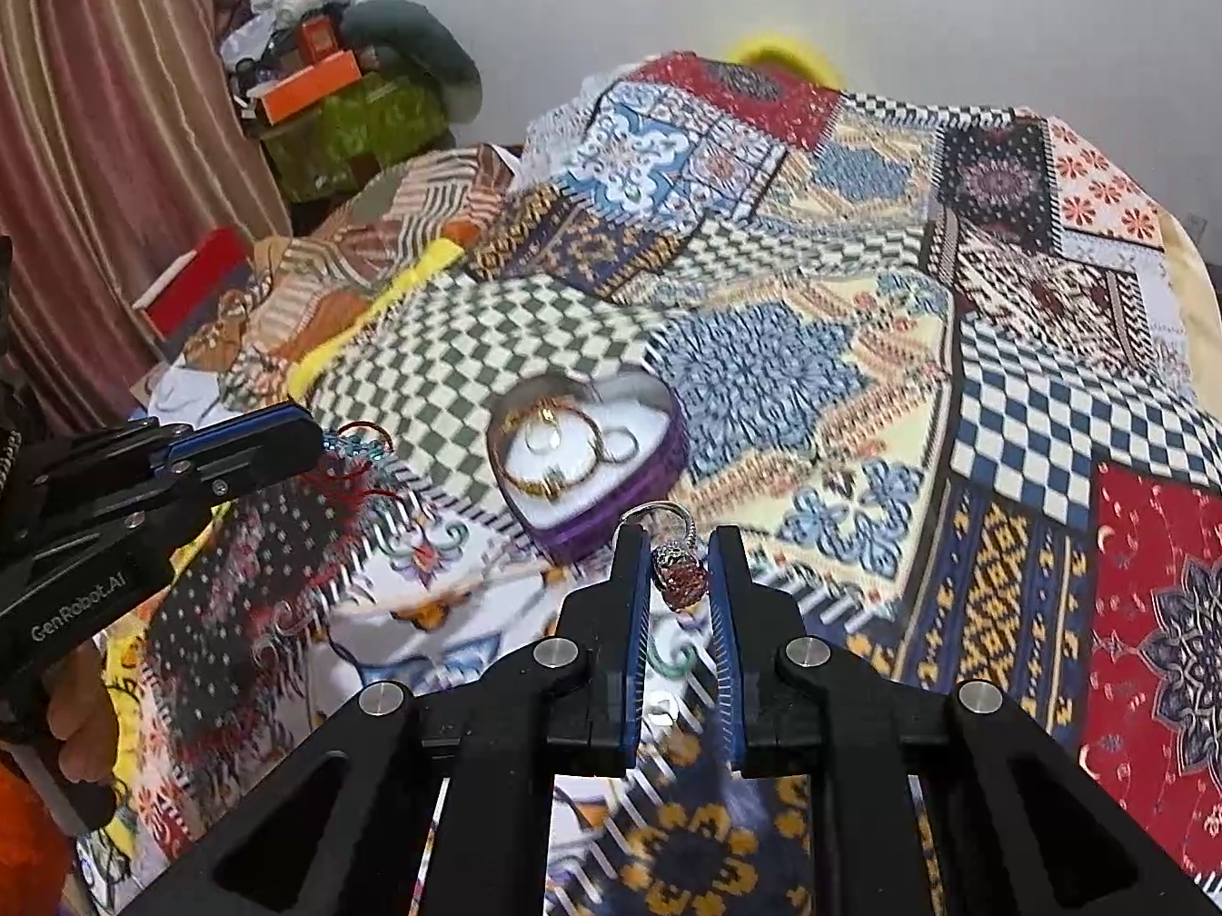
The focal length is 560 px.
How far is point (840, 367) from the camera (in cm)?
29.5
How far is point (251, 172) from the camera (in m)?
1.282
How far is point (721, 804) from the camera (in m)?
0.144
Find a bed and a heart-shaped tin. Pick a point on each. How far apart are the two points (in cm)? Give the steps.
Bed: pixel (1033, 388), depth ~ 25.2 cm
Heart-shaped tin: pixel (588, 461), depth ~ 26.9 cm
Gap in the image plane ~ 23.5 cm
Depth gap = 26.9 - 25.2 = 1.7 cm
Straight-line distance = sqrt(gap in the image plane**2 + depth gap**2) = sqrt(23.5**2 + 1.7**2) = 23.6 cm
